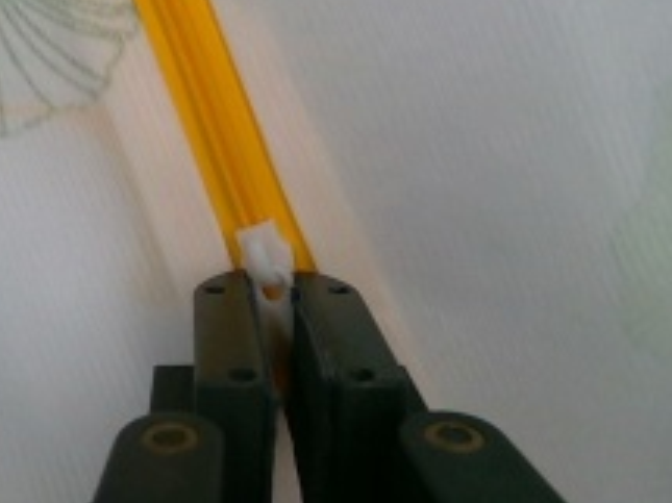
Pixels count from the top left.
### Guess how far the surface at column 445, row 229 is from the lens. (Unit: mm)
122mm

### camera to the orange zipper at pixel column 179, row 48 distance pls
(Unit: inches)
4.4in

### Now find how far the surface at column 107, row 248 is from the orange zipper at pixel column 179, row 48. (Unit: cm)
3.6cm

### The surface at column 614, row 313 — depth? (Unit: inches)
4.9in

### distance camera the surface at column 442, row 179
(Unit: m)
0.121m

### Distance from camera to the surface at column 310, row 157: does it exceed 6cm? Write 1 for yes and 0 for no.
1

